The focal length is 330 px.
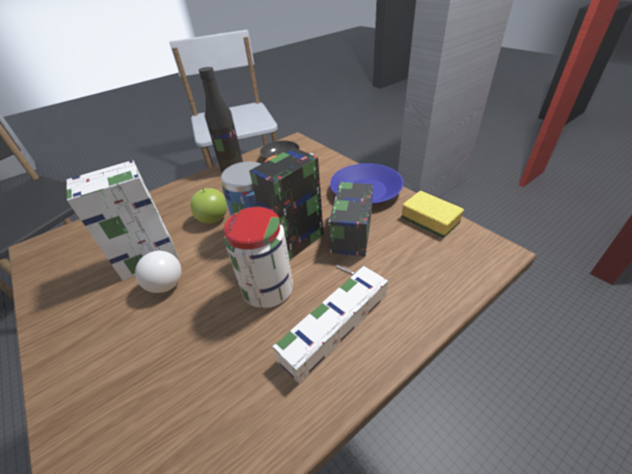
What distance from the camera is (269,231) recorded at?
1.405ft

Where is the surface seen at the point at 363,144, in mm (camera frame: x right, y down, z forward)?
(358, -701, 2543)

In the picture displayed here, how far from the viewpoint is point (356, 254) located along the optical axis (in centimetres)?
57.5

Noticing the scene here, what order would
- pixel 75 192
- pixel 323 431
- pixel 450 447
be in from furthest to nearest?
pixel 450 447
pixel 75 192
pixel 323 431

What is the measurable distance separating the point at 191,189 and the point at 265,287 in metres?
0.42

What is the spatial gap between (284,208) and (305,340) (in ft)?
0.66

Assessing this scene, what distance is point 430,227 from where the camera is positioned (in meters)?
0.60

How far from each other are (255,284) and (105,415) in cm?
23.6

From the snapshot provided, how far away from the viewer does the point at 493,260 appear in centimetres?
54.8

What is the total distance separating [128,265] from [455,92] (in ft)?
5.14

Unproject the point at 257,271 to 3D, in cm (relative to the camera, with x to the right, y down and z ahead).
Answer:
(-7.8, 4.6, 44.8)

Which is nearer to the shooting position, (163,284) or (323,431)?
(323,431)

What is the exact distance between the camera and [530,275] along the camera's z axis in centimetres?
150.4

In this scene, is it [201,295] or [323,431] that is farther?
[201,295]

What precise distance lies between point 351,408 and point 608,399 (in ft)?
3.97

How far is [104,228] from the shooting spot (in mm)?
506

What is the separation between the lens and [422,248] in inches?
22.84

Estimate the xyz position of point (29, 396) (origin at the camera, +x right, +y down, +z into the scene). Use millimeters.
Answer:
(-370, 206, 431)

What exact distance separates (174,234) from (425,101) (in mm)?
1314

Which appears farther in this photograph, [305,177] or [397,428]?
[397,428]

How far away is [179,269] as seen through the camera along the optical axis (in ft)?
1.76

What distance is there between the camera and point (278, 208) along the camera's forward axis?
1.641 ft

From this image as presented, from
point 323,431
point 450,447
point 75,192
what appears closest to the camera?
point 323,431
